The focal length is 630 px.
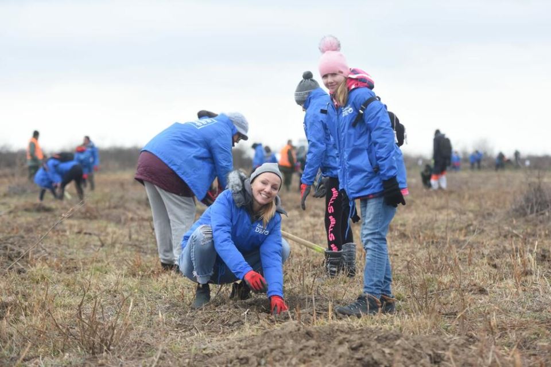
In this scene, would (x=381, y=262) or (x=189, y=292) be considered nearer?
(x=381, y=262)

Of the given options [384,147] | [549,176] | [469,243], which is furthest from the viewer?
[549,176]

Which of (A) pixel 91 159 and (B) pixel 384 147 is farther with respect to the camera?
(A) pixel 91 159

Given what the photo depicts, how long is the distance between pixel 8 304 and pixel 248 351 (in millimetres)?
2114

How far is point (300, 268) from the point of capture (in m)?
5.66

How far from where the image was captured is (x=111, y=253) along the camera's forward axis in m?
7.16

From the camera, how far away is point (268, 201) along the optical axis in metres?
4.17

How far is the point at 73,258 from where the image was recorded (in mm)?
6629

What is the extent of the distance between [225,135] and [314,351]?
339 cm

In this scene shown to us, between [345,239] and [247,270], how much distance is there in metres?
1.96

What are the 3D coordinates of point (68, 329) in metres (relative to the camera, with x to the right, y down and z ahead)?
(-1.13, 0.80, 3.42)

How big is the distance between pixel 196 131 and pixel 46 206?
317 inches

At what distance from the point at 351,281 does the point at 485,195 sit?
9.71 meters

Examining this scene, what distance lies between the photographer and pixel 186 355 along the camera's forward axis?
3191 mm

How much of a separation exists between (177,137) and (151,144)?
0.28 meters

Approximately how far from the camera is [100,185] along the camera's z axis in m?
23.7

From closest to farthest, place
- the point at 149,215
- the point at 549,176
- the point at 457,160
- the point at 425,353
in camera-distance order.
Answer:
the point at 425,353
the point at 149,215
the point at 549,176
the point at 457,160

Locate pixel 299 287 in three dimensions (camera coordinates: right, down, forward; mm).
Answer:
(181, 791, 4766)

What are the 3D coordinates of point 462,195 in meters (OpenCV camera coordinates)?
(4.45, 0.28, 14.90)

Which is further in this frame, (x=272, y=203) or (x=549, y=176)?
(x=549, y=176)

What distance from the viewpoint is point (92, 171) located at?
19812 millimetres

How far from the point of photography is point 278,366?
112 inches

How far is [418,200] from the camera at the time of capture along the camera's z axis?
13.8 meters
